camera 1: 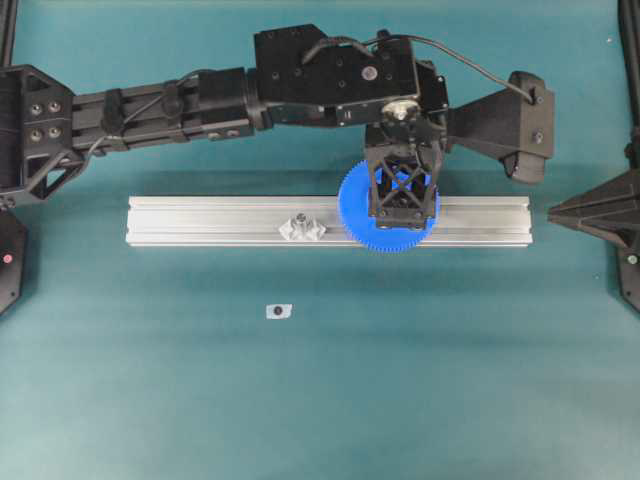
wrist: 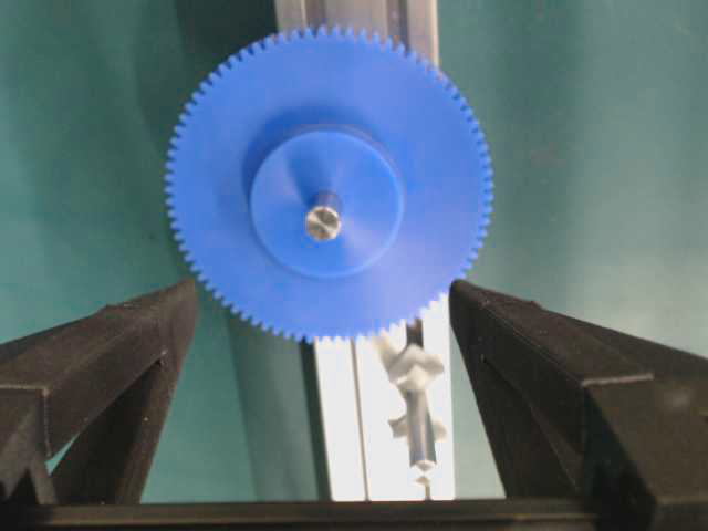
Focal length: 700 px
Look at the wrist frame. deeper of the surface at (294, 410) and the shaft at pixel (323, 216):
The surface at (294, 410).
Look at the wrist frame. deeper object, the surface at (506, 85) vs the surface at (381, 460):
The surface at (381, 460).
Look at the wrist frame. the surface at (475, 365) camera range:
5.8 inches.
